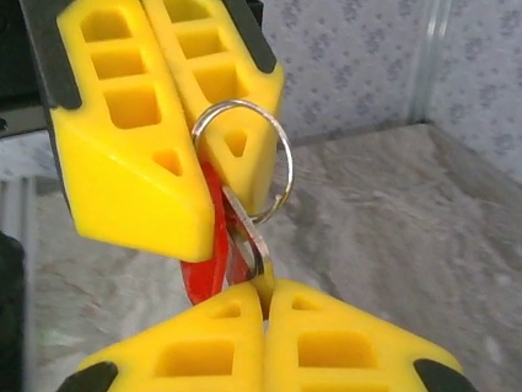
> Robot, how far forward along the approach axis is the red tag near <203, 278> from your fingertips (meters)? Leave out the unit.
0.011
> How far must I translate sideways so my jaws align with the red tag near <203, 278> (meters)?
0.013 to the left
